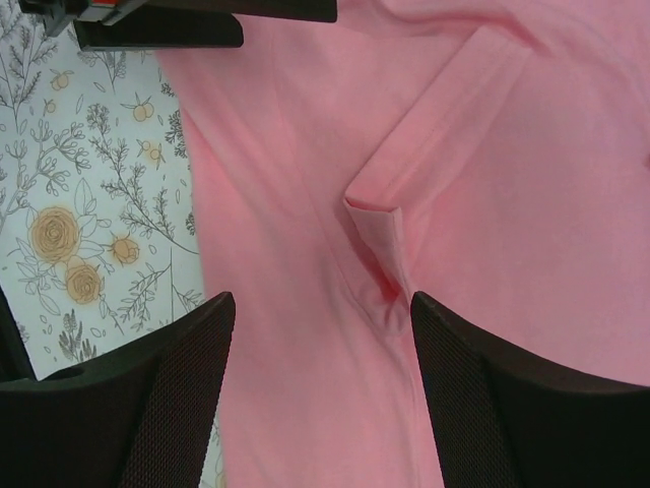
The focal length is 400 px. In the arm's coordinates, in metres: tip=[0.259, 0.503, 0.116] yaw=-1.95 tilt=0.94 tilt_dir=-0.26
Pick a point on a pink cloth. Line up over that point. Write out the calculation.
Pink cloth: at (450, 149)
Spot straight below the gripper: (349, 289)
Gap right in the picture: about 0.060 m
Gap up in the picture: about 0.081 m
Picture right, in the arm's axes = (cos(yaw), sin(yaw)) = (cos(-1.95), sin(-1.95)) = (-0.370, -0.929)
Picture up, in the arm's axes = (-sin(yaw), cos(yaw)) = (0.929, -0.370)
Move = gap right * picture right + gap up * picture up = 0.060 * (-0.370, -0.929) + 0.081 * (0.929, -0.370) = (0.053, -0.086) m
Target = tip + move = (0.259, 0.503) + (0.053, -0.086) = (0.312, 0.417) m
Distance to move = sqrt(0.053^2 + (-0.086)^2) = 0.101 m
Lined up to begin with (within 0.02 m)? 0.101 >= 0.02, so no
